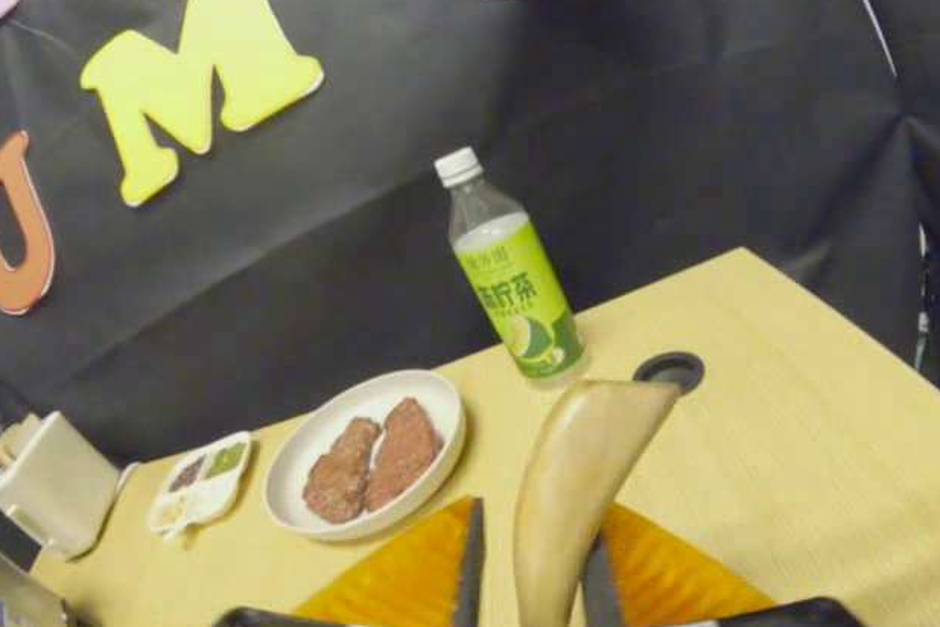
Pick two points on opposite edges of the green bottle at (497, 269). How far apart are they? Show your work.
Physical size ~ 6.5 cm
Opposite edges: (468, 284), (542, 247)
Apparent size = sqrt((542 - 468)**2 + (284 - 247)**2) = 83 px
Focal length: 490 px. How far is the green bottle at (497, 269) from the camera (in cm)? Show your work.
Depth = focal length * physical size / apparent size = 490 * 6.5 / 83 = 38.4 cm
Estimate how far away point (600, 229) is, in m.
0.579
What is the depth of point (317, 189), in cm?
54.4
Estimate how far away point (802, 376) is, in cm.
29.7
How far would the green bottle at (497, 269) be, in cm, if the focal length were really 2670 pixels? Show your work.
Depth = focal length * physical size / apparent size = 2670 * 6.5 / 83 = 209.1 cm
